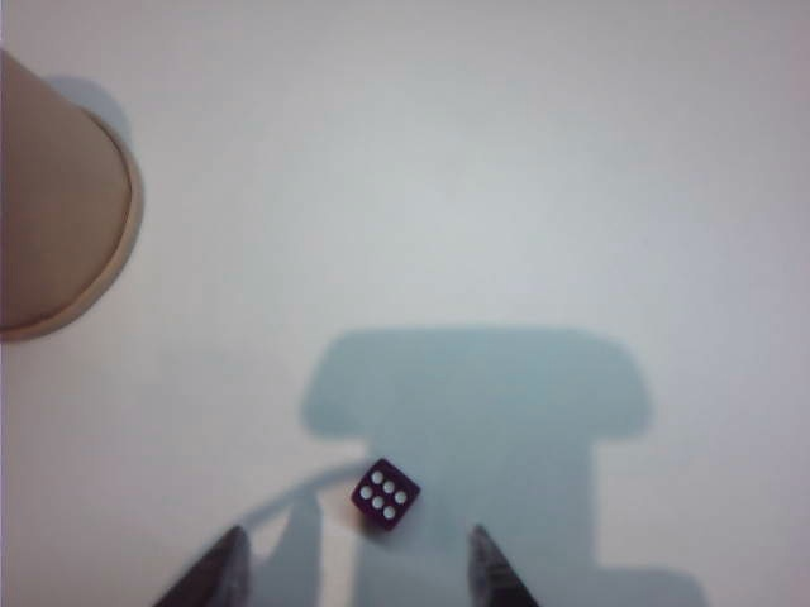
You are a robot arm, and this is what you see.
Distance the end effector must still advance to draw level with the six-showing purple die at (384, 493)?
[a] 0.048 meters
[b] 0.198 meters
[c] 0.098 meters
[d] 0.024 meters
d
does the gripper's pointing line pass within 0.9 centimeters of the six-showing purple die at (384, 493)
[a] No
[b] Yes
a
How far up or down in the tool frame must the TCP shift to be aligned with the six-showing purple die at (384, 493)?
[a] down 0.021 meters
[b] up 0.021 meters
a
